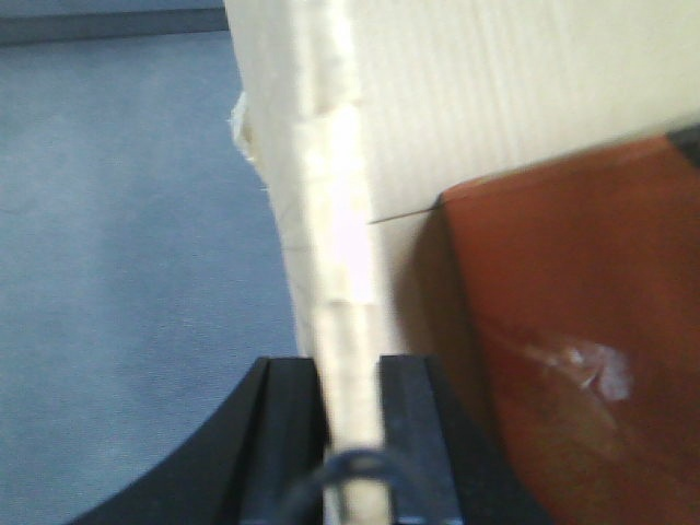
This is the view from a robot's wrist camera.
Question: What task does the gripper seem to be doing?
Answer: It seems to be taking hold of the edge of a pale cardboard container.

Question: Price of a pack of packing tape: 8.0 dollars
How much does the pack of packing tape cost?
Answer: 8.0 dollars

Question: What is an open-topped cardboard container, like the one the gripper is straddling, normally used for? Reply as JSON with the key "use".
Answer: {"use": "storing or carrying things"}

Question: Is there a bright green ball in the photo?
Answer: No, there is no bright green ball in the photo.

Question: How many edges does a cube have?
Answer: A cube has twelve edges.

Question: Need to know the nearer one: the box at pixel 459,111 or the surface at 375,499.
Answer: The surface at 375,499 is in front.

